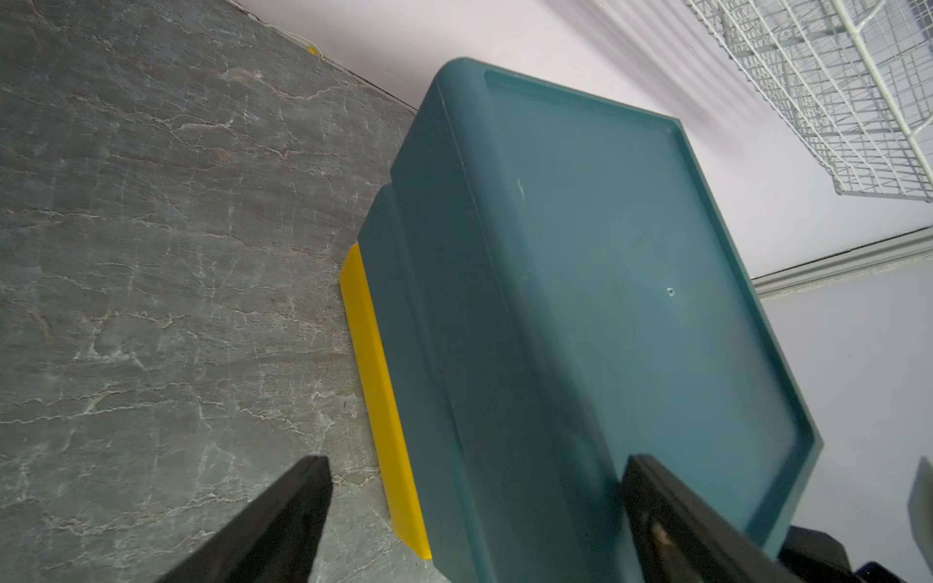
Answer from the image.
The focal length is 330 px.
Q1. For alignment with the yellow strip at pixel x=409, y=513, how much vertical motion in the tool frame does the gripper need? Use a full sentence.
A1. The tool-frame vertical offset from the gripper line to the yellow strip at pixel x=409, y=513 comes out to 13.2 centimeters down.

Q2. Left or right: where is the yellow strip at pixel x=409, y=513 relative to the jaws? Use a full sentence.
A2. To reach the yellow strip at pixel x=409, y=513, the hand has to go left.

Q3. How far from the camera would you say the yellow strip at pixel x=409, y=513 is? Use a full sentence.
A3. The yellow strip at pixel x=409, y=513 appears at a camera distance of 21.4 centimeters.

